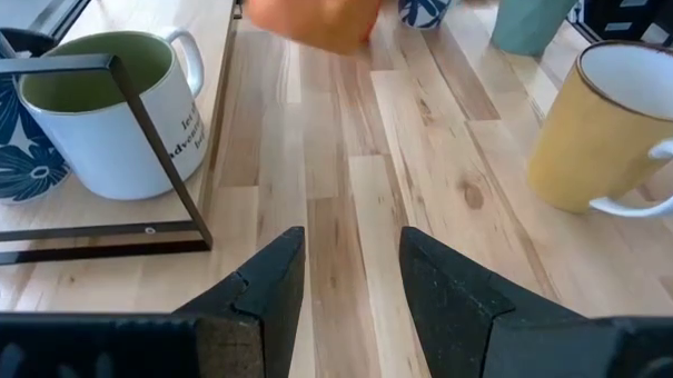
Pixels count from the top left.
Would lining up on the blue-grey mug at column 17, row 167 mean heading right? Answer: no
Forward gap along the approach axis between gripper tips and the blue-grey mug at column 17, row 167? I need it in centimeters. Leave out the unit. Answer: 13.2
